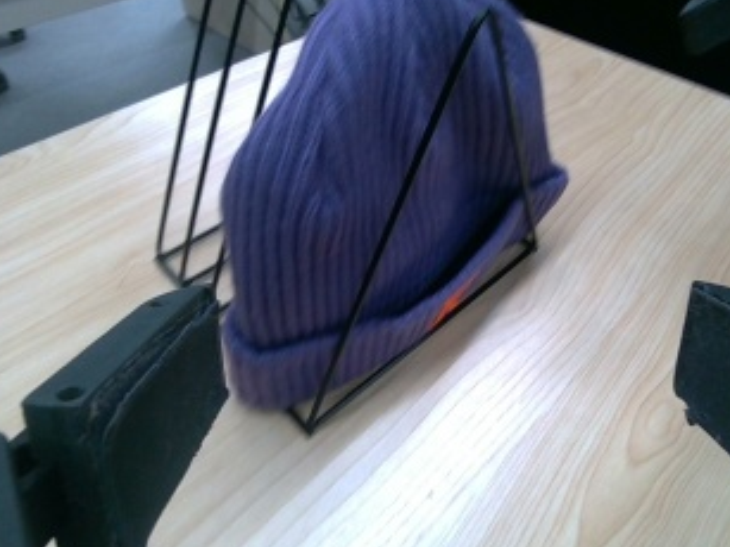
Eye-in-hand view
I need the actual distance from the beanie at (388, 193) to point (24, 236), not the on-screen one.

27.7 cm

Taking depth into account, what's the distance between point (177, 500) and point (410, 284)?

14.7 cm

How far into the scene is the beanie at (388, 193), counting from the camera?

20.8 cm

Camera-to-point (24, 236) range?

35.4 cm

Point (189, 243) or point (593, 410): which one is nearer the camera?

Point (593, 410)

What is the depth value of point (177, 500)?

23.8 cm

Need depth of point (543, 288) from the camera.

31.8 cm

